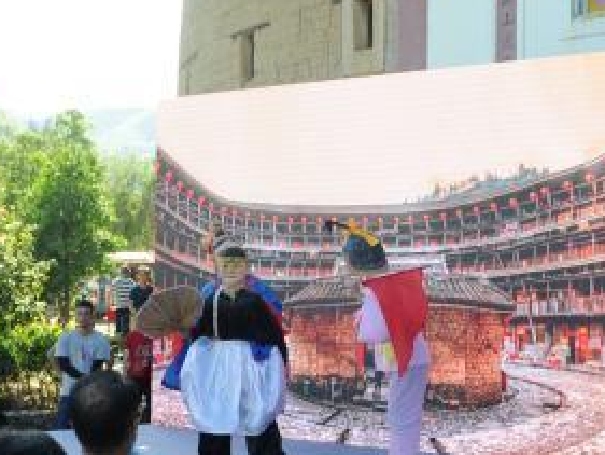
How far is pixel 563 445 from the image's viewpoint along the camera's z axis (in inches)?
371

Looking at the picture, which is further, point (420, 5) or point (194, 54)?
point (194, 54)

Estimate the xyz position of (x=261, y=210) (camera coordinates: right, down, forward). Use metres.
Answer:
(-0.32, -0.14, 11.32)

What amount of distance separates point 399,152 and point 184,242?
8.05ft

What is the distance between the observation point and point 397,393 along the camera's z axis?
26.2ft

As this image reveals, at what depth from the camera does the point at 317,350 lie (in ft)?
35.8

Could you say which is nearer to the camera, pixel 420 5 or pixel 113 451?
pixel 113 451

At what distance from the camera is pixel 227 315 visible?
867 centimetres

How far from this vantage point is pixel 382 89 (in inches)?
413

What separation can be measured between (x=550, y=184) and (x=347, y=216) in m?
1.79

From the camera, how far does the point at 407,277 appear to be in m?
8.17

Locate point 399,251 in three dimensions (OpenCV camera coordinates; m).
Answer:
(0.69, 0.17, 10.30)

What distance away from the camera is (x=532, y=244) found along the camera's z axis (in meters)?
9.58

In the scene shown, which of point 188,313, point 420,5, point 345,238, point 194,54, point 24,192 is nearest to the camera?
point 188,313

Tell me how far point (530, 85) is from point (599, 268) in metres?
1.29

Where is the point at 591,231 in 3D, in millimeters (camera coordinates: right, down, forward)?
(1846, 26, 9254)

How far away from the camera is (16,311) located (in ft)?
60.8

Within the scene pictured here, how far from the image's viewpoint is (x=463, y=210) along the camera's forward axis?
9947 millimetres

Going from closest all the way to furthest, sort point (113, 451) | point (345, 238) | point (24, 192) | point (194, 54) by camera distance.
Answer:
1. point (113, 451)
2. point (345, 238)
3. point (194, 54)
4. point (24, 192)

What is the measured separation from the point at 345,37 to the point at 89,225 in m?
22.7

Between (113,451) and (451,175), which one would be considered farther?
(451,175)

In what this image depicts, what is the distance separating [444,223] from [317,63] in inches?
205

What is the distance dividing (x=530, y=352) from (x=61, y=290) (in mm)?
26213
